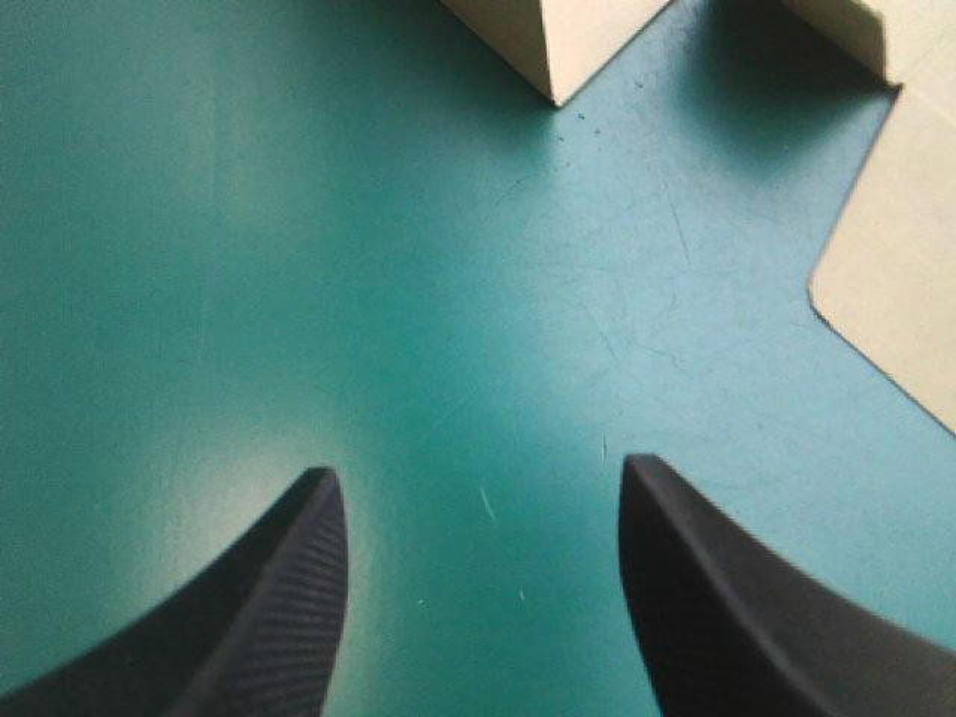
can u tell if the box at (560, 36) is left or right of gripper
Right.
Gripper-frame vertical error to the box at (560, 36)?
Up by 74 millimeters.
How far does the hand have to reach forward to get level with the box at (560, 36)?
218 millimeters.
